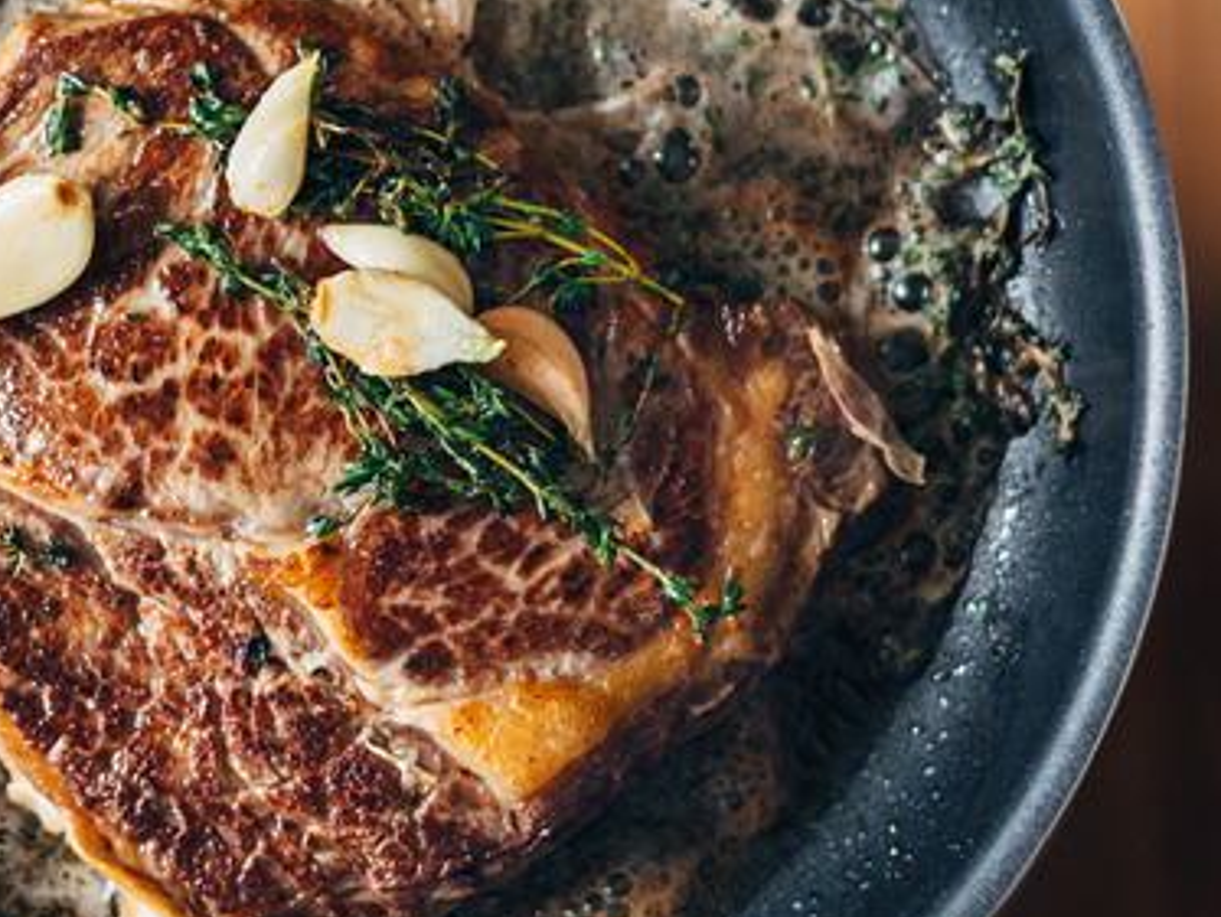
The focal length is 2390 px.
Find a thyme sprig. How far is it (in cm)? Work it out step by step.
Location: (448, 438)
Opposite edges: (155, 230), (729, 615)
Size in pixels = sqrt((729 - 155)^2 + (615 - 230)^2) = 691 px
Actual size: about 10.5 cm
Depth = focal length * actual size / size in pixels = 2390 * 10.5 / 691 = 36.3 cm
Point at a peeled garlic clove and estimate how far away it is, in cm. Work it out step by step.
Location: (396, 324)
Opposite edges: (315, 305), (501, 350)
Size in pixels = sqrt((501 - 315)^2 + (350 - 305)^2) = 191 px
Actual size: about 2.8 cm
Depth = focal length * actual size / size in pixels = 2390 * 2.8 / 191 = 35.0 cm
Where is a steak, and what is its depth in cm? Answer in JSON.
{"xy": [288, 592], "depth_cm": 36.8}
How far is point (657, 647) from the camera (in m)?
0.37
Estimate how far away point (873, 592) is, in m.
0.41
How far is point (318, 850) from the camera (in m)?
0.37
